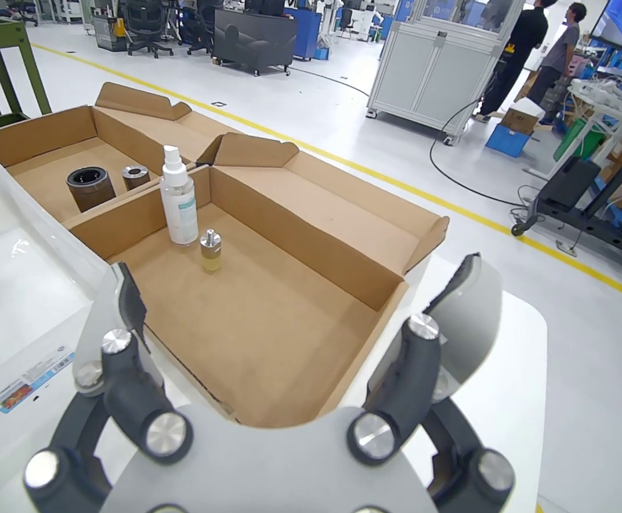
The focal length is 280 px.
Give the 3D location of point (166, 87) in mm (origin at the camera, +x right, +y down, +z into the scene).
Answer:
(-1412, -1657, 2475)

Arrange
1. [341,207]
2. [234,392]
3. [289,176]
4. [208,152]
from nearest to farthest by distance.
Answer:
[234,392]
[208,152]
[341,207]
[289,176]

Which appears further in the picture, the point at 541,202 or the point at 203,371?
the point at 541,202

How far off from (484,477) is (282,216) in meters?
0.351

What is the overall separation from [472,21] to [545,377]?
318.9cm

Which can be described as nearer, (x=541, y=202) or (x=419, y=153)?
(x=541, y=202)

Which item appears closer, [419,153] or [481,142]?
[419,153]

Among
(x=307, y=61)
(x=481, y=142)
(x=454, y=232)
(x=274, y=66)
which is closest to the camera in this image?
(x=454, y=232)

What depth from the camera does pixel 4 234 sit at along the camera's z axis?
1.091 ft

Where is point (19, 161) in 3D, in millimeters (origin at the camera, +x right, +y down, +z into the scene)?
(-534, -173, 428)

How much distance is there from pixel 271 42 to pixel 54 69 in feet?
7.937

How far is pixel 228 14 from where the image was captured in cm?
299.2

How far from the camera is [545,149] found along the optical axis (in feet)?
10.206

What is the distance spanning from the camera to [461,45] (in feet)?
7.020

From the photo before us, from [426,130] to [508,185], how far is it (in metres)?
1.069

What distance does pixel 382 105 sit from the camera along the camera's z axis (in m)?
2.806

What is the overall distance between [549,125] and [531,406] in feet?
15.276

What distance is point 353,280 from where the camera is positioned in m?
0.375

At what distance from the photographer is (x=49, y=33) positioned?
337.9cm

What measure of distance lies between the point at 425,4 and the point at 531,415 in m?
3.163

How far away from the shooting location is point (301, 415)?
0.269m

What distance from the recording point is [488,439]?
0.288 meters

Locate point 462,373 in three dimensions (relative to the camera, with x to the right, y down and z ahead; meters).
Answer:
(0.045, 0.035, 0.087)
